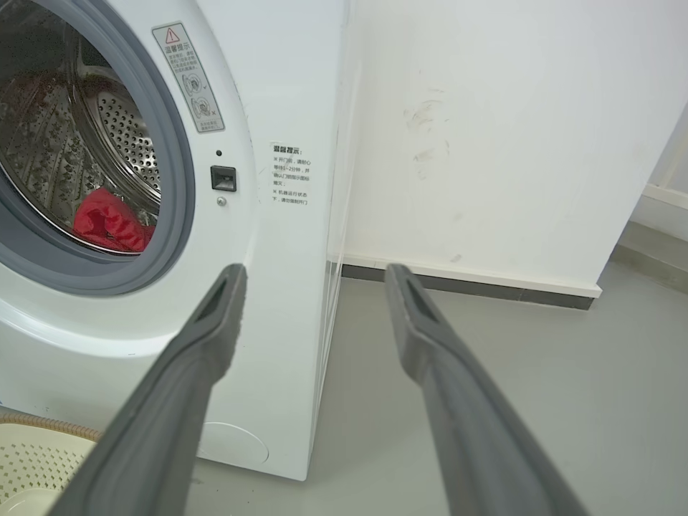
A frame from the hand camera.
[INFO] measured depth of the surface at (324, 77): 24 cm
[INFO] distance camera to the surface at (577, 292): 99 cm
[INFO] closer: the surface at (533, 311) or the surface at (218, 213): The surface at (218, 213)
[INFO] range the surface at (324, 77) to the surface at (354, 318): 72 cm
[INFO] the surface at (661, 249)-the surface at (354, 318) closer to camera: The surface at (354, 318)
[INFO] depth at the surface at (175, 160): 30 cm
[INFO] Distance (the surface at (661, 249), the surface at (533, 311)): 66 cm
